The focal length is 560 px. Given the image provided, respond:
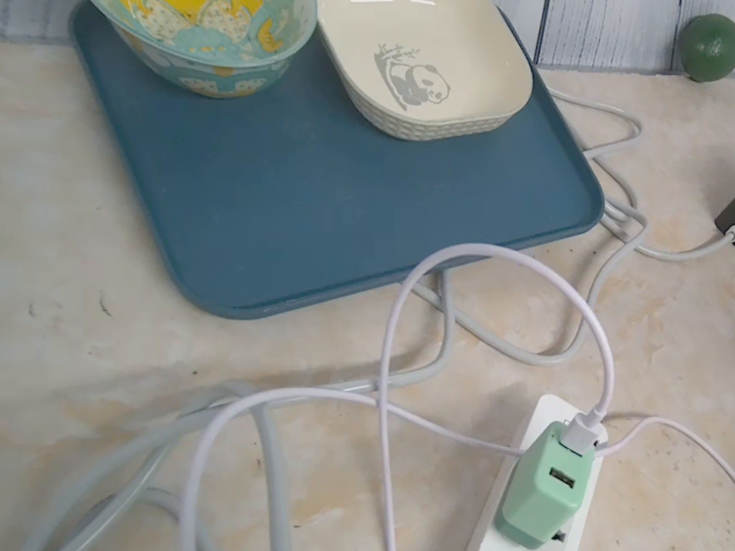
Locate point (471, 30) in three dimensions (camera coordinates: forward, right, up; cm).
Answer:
(45.3, 8.4, 17.0)

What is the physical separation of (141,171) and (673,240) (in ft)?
1.31

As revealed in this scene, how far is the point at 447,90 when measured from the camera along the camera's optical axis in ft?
1.43

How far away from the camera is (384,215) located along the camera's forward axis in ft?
1.23

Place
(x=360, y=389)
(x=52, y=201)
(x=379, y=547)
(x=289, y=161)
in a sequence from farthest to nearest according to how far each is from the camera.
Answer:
(x=289, y=161) > (x=52, y=201) > (x=360, y=389) > (x=379, y=547)

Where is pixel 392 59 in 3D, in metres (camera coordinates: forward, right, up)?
(0.443, 0.025, 0.141)

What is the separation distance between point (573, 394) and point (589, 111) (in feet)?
1.02

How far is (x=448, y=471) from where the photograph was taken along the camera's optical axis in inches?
11.50

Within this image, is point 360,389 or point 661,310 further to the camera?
point 661,310

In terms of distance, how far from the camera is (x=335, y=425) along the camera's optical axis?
0.30 m

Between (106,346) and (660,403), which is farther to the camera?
(660,403)

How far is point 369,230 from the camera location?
0.37 m

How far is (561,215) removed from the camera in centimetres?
40.8

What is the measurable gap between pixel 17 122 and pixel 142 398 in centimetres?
16.7

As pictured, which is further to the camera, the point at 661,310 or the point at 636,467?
the point at 661,310

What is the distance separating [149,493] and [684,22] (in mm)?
671

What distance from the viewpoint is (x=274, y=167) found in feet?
1.24

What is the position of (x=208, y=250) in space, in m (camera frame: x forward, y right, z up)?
(0.339, -0.079, 0.008)

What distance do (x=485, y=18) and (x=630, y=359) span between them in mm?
262

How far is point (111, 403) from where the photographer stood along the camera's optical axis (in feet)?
0.94

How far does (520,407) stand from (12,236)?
0.883ft

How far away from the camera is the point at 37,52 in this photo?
1.340 ft

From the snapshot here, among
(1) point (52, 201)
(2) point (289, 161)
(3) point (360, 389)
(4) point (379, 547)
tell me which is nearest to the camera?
(4) point (379, 547)
